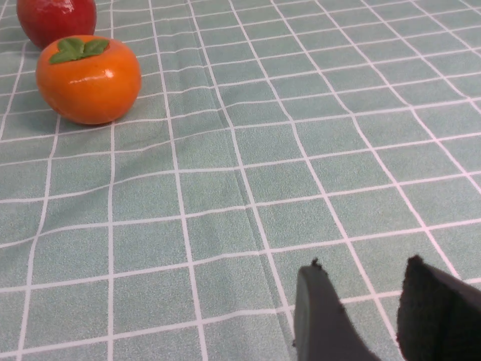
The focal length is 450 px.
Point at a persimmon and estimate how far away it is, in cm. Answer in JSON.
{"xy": [87, 70], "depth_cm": 34.6}
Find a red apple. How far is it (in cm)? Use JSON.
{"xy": [54, 19], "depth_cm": 44.7}
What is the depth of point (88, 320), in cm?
24.4
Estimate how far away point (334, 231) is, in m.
0.270
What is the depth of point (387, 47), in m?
0.428
